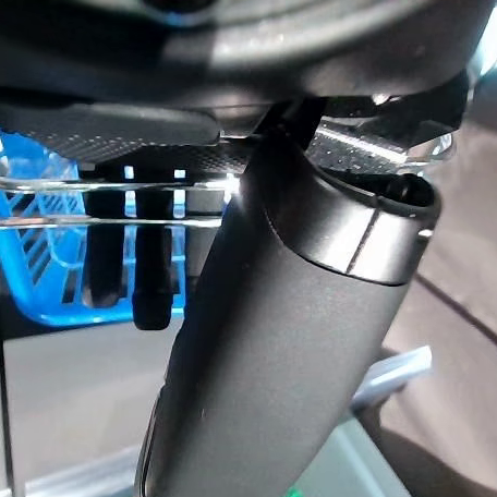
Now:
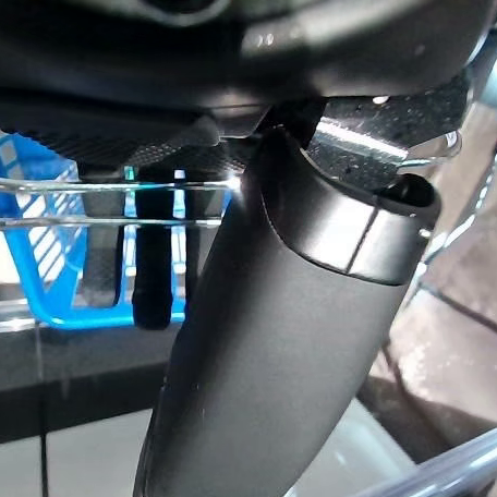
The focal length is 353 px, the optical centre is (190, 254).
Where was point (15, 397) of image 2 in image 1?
out of view
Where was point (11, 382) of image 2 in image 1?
out of view
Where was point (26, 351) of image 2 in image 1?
out of view
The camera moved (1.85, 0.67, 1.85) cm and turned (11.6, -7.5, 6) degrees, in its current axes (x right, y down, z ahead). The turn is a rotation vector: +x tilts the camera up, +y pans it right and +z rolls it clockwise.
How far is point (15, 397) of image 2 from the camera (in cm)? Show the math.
Match in image 1: out of view, so can't triangulate
Depth: about 62.9 cm
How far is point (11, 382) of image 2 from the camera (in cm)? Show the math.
Match in image 1: out of view, so can't triangulate
Depth: about 61.1 cm
